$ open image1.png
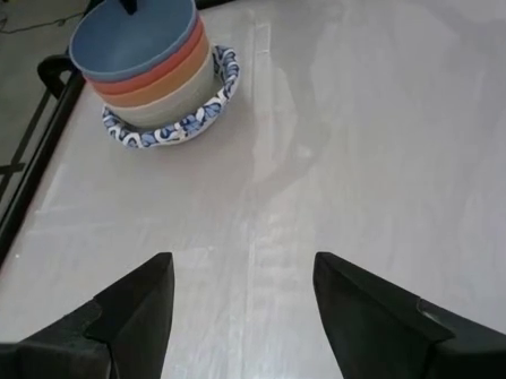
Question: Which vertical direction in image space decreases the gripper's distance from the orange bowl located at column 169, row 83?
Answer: up

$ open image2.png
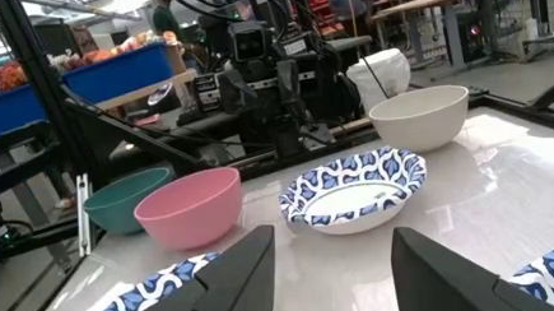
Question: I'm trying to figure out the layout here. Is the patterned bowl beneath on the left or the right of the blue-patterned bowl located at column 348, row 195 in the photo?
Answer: left

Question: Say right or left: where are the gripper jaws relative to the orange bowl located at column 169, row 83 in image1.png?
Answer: right

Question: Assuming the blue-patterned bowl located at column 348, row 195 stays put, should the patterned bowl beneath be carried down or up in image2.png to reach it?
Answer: up

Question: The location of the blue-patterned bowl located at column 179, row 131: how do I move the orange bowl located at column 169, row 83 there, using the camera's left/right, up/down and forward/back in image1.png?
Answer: right: 0.9 cm, down: 5.1 cm, forward: 3.1 cm

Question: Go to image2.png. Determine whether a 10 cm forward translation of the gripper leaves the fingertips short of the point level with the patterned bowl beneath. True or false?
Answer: true

